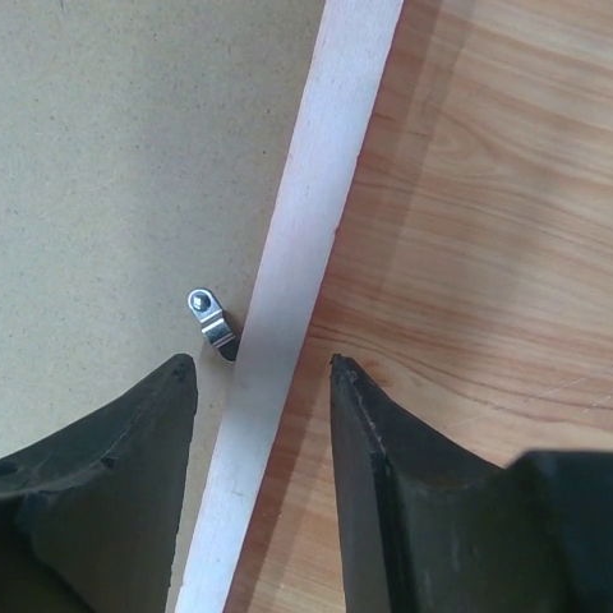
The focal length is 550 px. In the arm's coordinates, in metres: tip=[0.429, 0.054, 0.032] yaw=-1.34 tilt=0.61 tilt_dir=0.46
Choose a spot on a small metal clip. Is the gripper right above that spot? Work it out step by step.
Small metal clip: at (202, 303)
Where the gripper would land: (256, 369)
Gap right in the picture ~ -0.017 m
Gap up in the picture ~ 0.015 m
Picture right, in the arm's axes = (cos(yaw), sin(yaw)) = (cos(-1.34), sin(-1.34)) = (0.229, -0.973)
Picture up, in the arm's axes = (-sin(yaw), cos(yaw)) = (0.973, 0.229)
Move = gap right * picture right + gap up * picture up = -0.017 * (0.229, -0.973) + 0.015 * (0.973, 0.229) = (0.011, 0.020) m
Target = tip + move = (0.429, 0.054) + (0.011, 0.020) = (0.440, 0.074) m
Distance to move = sqrt(0.011**2 + 0.020**2) = 0.023 m
Lined up (within 0.02 m)? 0.023 >= 0.02, so no
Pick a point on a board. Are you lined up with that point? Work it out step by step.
Board: at (571, 296)
Where the gripper would land: (256, 369)
Gap right in the picture ~ 0.081 m
Gap up in the picture ~ 0.019 m
Picture right, in the arm's axes = (cos(yaw), sin(yaw)) = (cos(-1.34), sin(-1.34)) = (0.229, -0.973)
Picture up, in the arm's axes = (-sin(yaw), cos(yaw)) = (0.973, 0.229)
Move = gap right * picture right + gap up * picture up = 0.081 * (0.229, -0.973) + 0.019 * (0.973, 0.229) = (0.037, -0.074) m
Target = tip + move = (0.429, 0.054) + (0.037, -0.074) = (0.466, -0.020) m
Distance to move = sqrt(0.037**2 + (-0.074)**2) = 0.083 m
Lined up (within 0.02 m)? 0.083 >= 0.02, so no
